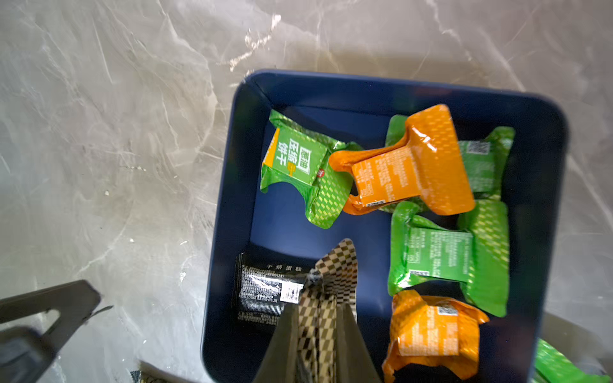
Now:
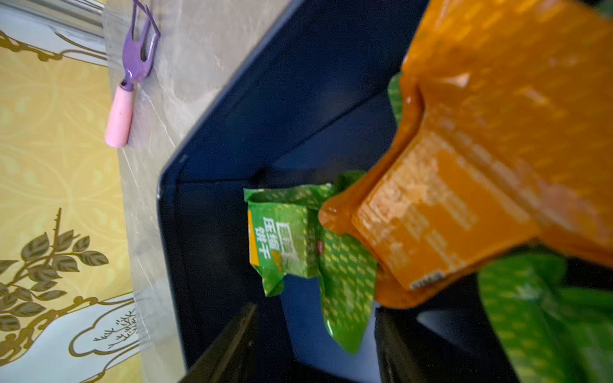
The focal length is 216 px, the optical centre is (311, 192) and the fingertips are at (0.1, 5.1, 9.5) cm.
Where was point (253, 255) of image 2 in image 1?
[269, 158]
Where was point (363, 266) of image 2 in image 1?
[343, 191]
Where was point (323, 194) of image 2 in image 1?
[336, 145]
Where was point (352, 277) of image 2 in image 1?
[334, 195]
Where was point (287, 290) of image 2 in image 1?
[269, 192]
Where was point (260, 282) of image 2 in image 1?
[254, 179]
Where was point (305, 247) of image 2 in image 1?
[316, 169]
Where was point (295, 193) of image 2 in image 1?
[316, 135]
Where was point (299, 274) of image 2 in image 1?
[304, 182]
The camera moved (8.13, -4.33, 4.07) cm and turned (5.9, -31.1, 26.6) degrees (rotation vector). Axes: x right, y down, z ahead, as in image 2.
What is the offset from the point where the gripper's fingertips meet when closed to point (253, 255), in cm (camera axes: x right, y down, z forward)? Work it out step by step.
Match in image 1: (269, 158)
Lens distortion: small
With the camera's turn undone = (269, 158) rotated by (-5.9, 31.1, -26.6) degrees = (379, 175)
Shift in x = 379 − 253 = 126 px
Pixels from centre = 379 − 311 = 68 px
Depth = (focal length × move right − pixels from centre × move ahead) / shift = (216 × 8.13 − 68 × 4.07) / 126 = (1756.08 − 276.76) / 126 = 1479.32 / 126 = 11.7 cm
Right of the camera ≈ -3.1 cm
Down from the camera ≈ 3.2 cm
From the fingertips = (right, down, depth) − fingertips = (-3.1, 3.2, 11.7) − (0.1, 5.1, 9.5) = (-3.2, -1.9, 2.2) cm
Between the fingers? no
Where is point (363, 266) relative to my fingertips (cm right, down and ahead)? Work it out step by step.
Match in image 1: (343, 191)
Lens distortion: small
With the camera's turn undone = (343, 191) rotated by (-5.9, 31.1, -26.6) degrees = (484, 165)
Shift in x = 484 − 363 = 121 px
Pixels from centre = 484 − 311 = 173 px
Depth = (focal length × move right − pixels from centre × move ahead) / shift = (216 × 8.13 − 173 × 4.07) / 121 = (1756.08 − 704.11) / 121 = 1051.97 / 121 = 8.7 cm
Right of the camera ≈ 2.1 cm
Down from the camera ≈ 2.8 cm
From the fingertips = (right, down, depth) − fingertips = (2.1, 2.8, 8.7) − (0.1, 5.1, 9.5) = (2.0, -2.3, -0.8) cm
Between the fingers? no
